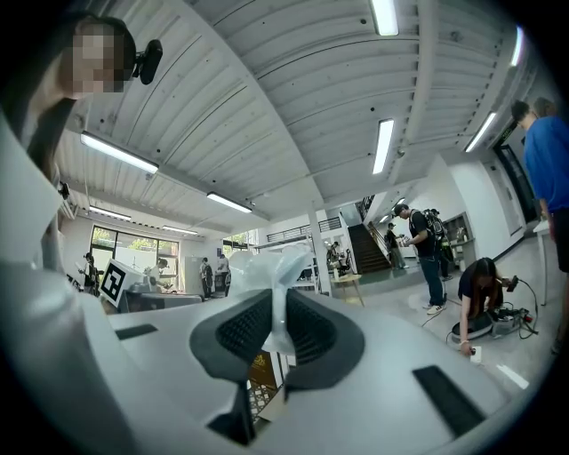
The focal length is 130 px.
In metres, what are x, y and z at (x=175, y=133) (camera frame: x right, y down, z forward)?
(-1.471, -1.246, 1.324)

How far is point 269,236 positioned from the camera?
5259mm

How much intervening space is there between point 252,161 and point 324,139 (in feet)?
4.041

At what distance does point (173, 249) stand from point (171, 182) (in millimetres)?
3785

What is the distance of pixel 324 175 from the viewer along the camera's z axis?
9.135 feet

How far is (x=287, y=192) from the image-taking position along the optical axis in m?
3.252

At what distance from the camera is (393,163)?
95.24 inches

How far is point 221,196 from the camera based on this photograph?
2.429 m

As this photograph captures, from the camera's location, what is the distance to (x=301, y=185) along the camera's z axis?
3.006m

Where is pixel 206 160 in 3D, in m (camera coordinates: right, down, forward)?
(-1.275, -1.074, 1.937)

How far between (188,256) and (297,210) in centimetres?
472.1

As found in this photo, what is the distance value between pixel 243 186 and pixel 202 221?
2.194 meters

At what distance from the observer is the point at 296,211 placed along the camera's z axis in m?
4.147

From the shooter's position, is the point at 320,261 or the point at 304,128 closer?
the point at 304,128

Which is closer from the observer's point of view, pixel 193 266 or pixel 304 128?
pixel 304 128

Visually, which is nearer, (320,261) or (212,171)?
(212,171)

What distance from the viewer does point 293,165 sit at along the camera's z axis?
239.0cm

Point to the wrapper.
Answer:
(268, 269)
